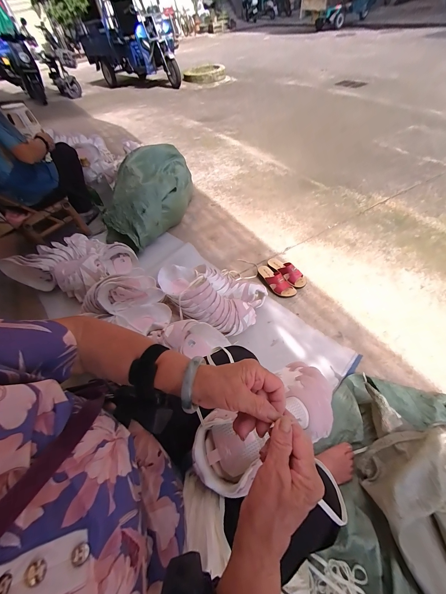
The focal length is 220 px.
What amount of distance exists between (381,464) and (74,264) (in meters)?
1.354

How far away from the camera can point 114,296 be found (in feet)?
2.805

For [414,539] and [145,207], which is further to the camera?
[145,207]

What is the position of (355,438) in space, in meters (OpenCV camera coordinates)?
(0.420, 0.451, 0.709)

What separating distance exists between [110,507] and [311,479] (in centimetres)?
19.1

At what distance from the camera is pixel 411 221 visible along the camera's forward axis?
56.48 inches

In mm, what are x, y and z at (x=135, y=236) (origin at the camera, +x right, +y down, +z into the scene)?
(-476, -328, 1215)

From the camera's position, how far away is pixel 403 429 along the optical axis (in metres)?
0.662

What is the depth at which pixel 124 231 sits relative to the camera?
122.8cm

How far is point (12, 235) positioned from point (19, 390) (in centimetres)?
173.9

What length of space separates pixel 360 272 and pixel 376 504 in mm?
939

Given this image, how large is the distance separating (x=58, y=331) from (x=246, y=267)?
3.300ft

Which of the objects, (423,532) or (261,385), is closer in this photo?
(261,385)

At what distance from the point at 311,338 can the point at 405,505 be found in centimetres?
52.6

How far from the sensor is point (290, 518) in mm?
196

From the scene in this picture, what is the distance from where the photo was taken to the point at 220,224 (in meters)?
1.455

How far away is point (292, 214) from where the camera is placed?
1.503 metres

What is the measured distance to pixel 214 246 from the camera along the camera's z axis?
4.370 ft

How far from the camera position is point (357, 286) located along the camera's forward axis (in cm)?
110.2

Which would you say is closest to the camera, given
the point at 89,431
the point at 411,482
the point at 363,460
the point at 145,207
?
the point at 89,431

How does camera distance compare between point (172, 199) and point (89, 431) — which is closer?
point (89, 431)

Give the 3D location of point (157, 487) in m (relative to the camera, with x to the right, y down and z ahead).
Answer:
(-0.091, 0.264, 0.310)

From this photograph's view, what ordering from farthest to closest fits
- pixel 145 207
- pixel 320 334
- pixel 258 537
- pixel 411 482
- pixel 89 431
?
1. pixel 145 207
2. pixel 320 334
3. pixel 411 482
4. pixel 89 431
5. pixel 258 537
